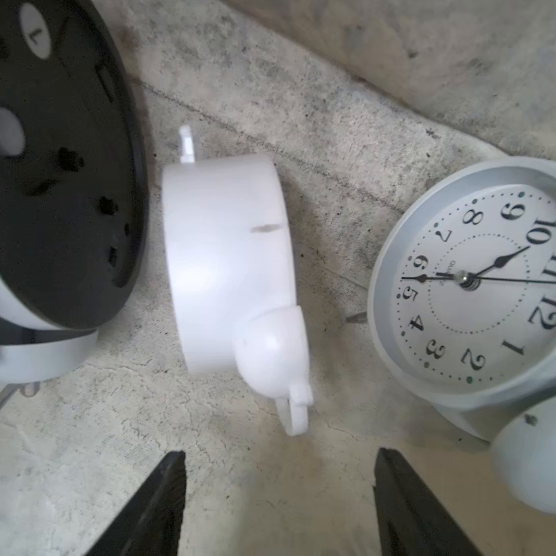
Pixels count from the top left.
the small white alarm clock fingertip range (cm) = 6
